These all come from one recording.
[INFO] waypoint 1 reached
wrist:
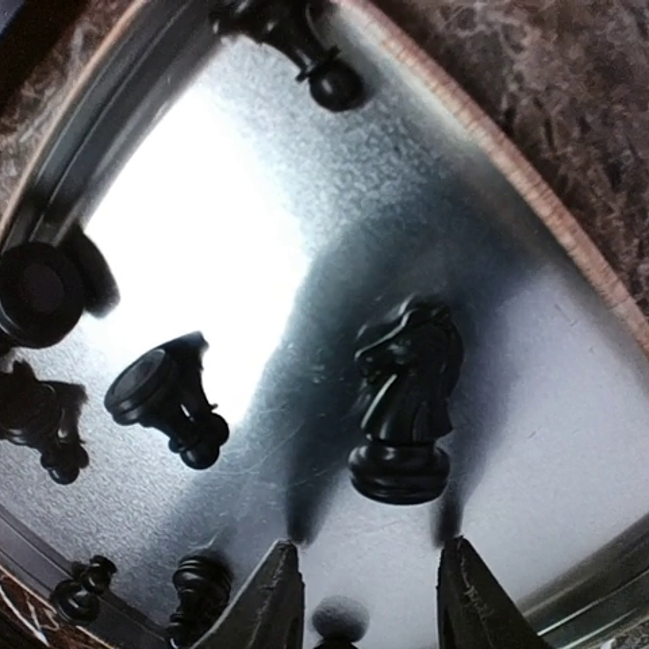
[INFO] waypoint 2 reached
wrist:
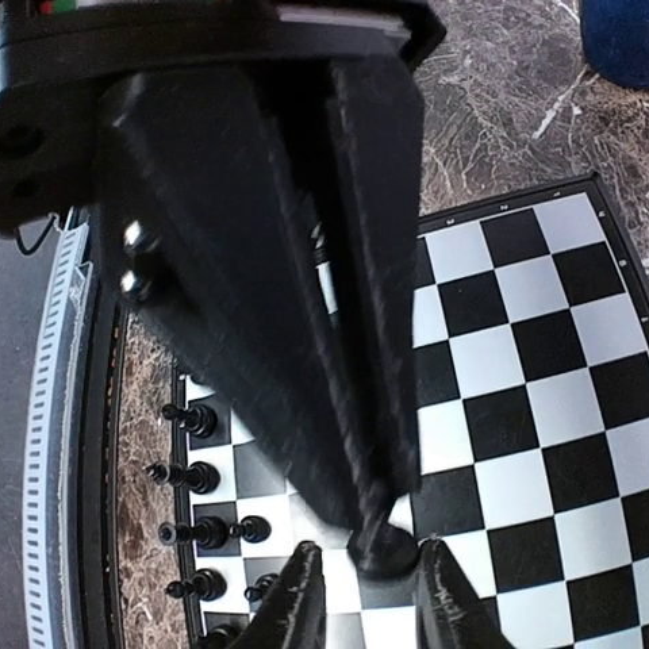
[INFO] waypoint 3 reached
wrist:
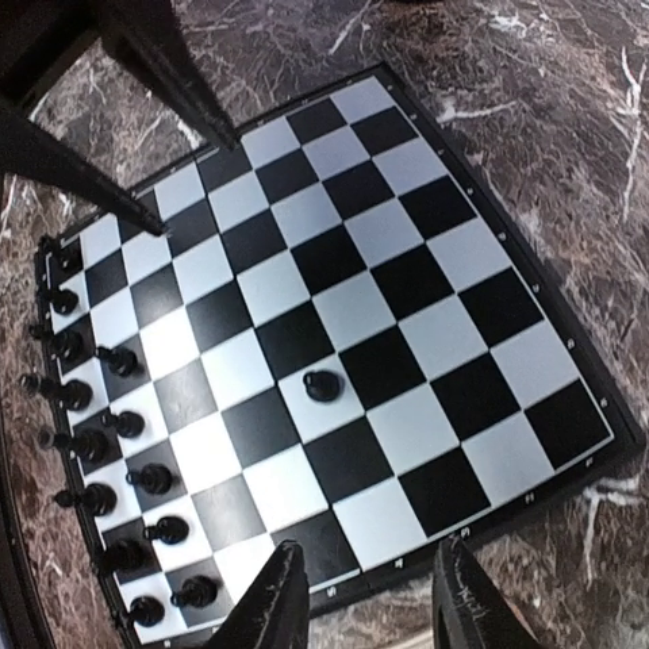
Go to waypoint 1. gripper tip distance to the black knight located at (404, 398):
4.5 cm
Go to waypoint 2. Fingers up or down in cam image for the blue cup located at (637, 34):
up
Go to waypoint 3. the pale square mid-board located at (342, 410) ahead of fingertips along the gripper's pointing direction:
10.9 cm
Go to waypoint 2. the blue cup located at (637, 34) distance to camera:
22.0 cm
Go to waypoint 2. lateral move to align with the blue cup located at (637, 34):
right by 17.0 cm
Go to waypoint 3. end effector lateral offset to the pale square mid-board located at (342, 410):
left by 1.3 cm
